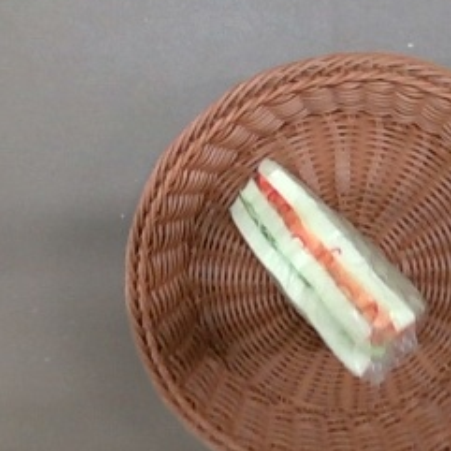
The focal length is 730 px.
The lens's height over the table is 20 inches.
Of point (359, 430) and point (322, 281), point (359, 430) is lower.
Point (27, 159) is 0 inches above the table.
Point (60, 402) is 0 inches above the table.
